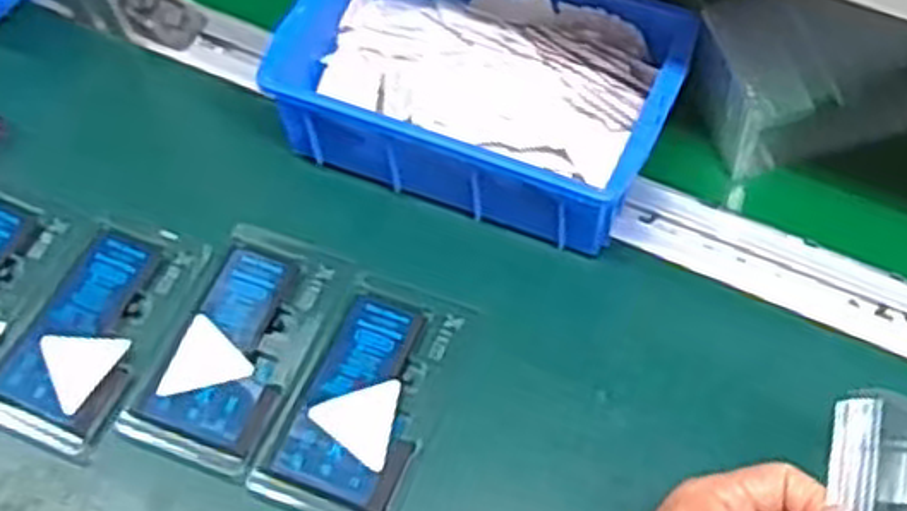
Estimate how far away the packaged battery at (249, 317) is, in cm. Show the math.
Edge pixels: (301, 243), (174, 457)
Real size ≈ 12.6 cm
Apparent size = sqrt((301 - 174)^2 + (457 - 243)^2) = 249 px
Focal length ≈ 1130 px
Depth = focal length * real size / apparent size = 1130 * 12.6 / 249 = 57.2 cm
